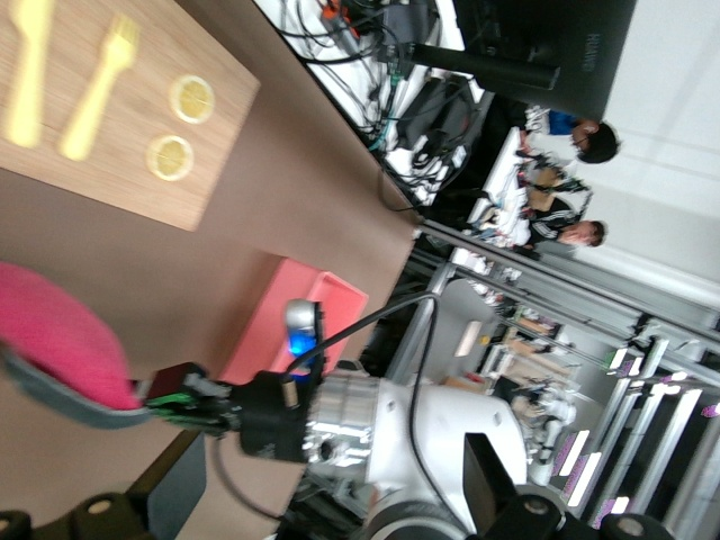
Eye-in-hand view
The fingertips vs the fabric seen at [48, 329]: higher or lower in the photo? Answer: Lower
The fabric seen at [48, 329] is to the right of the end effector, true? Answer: No
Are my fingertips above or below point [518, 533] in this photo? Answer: Above
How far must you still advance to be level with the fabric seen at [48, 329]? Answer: Approximately 10.0 in
